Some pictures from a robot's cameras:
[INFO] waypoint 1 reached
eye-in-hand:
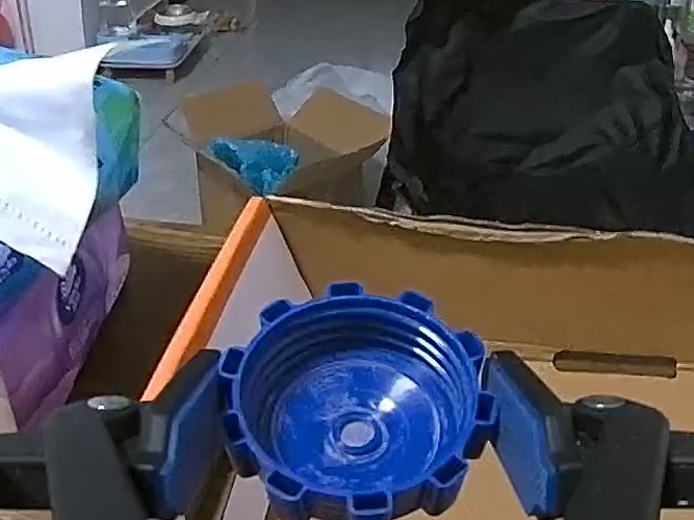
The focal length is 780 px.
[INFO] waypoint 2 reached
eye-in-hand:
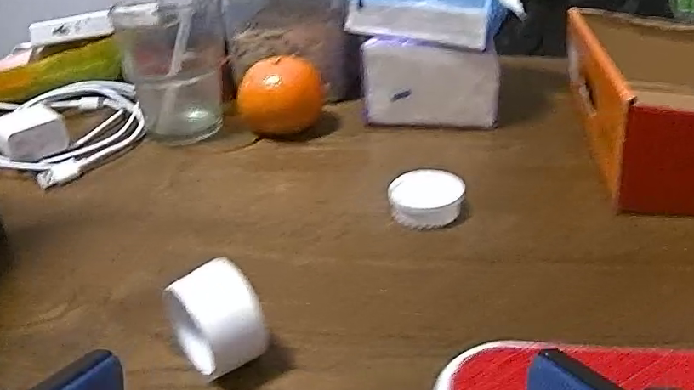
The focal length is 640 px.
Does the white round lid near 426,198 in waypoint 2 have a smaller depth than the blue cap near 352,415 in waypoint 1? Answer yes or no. no
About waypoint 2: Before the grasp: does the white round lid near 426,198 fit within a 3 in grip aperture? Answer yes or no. yes
